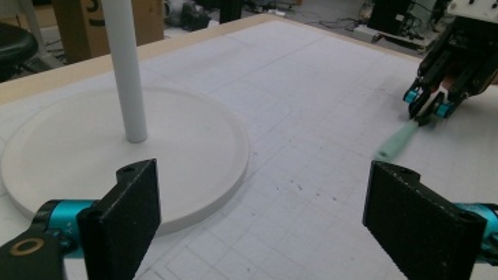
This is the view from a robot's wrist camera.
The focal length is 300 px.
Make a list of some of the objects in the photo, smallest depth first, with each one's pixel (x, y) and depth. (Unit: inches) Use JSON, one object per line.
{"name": "white round base stand", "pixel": [74, 148], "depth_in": 10.1}
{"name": "brown cardboard box", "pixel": [82, 29], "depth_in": 57.2}

